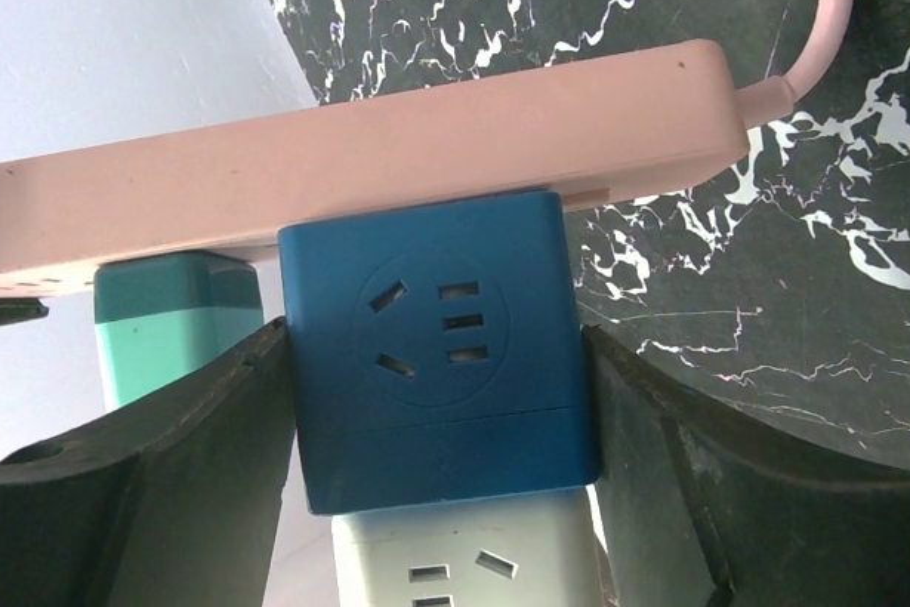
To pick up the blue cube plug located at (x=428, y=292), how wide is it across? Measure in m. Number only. 0.057
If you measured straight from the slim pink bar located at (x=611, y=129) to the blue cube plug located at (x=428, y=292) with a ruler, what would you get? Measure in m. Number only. 0.051
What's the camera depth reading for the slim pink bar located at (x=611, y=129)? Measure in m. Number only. 0.133
